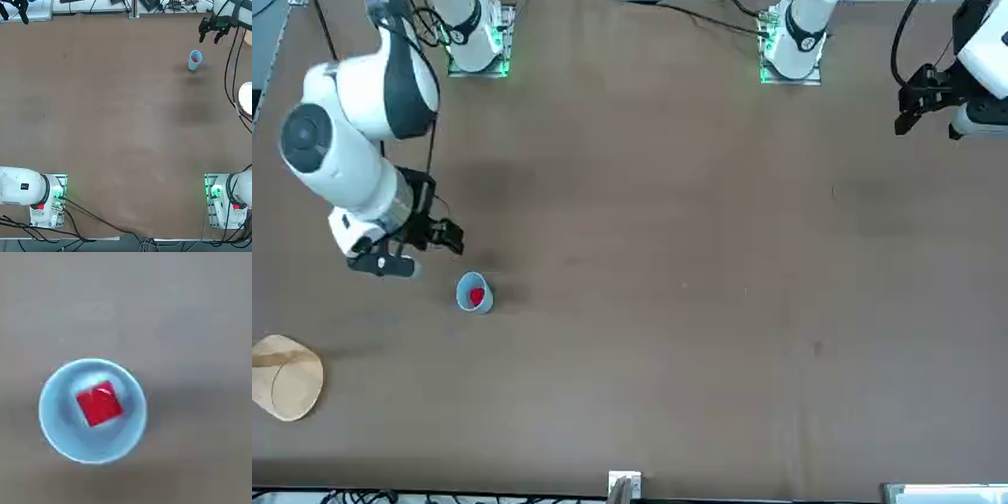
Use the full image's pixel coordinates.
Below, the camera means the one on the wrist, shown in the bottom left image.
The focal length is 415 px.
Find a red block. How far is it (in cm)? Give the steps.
Pixel: (99, 405)
Edge pixels: (92, 386), (107, 422)
Size in the image = √((107 - 92)² + (422 - 386)²) = 39 px
Physical size ≈ 3.1 cm
Depth = focal length · physical size / size in the image = 415 · 3.1 / 39 = 33.0 cm
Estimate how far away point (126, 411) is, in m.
0.345
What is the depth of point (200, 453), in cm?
38.5
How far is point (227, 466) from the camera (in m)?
0.387
